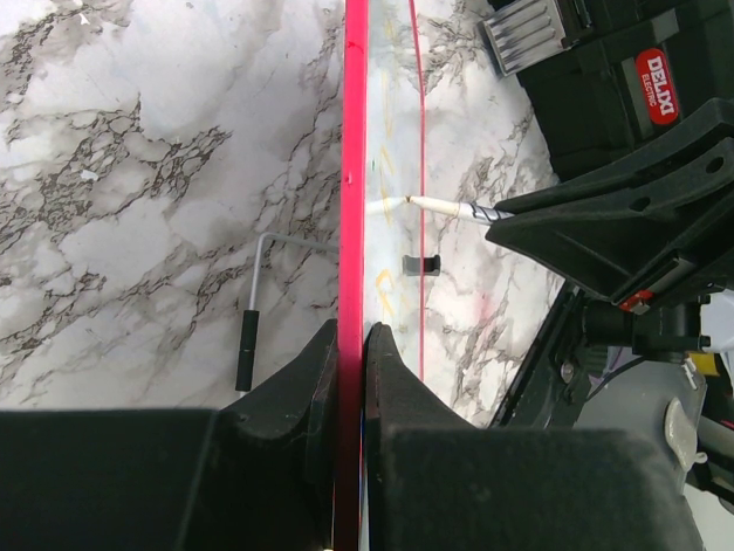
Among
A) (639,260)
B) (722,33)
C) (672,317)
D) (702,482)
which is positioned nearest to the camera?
(639,260)

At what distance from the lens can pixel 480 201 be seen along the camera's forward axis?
488mm

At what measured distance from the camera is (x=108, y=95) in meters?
0.259

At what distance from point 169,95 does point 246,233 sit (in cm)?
9.6

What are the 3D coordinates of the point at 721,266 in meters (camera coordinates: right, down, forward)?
(0.167, -0.004, 0.211)

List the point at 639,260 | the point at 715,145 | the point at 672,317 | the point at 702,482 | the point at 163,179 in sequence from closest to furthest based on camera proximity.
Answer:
the point at 715,145
the point at 639,260
the point at 163,179
the point at 672,317
the point at 702,482

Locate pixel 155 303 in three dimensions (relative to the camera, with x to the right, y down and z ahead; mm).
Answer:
(-125, 17, 270)

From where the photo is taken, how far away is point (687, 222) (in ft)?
0.692

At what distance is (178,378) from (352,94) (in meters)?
0.221

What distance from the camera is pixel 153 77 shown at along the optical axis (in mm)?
275

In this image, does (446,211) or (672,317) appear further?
(672,317)

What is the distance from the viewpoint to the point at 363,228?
117mm

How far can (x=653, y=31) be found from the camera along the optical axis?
0.421m

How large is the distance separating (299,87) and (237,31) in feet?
0.181

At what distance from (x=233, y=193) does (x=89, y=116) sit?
0.090m

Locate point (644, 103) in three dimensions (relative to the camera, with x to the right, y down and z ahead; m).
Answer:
(0.290, -0.180, 0.472)

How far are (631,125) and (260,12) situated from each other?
39.5cm

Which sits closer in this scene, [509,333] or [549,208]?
[549,208]

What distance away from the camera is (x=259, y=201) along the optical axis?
0.317 meters

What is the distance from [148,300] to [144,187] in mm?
66

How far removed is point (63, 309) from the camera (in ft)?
0.789

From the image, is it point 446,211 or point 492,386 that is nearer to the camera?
point 446,211

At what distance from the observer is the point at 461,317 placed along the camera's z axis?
458 millimetres
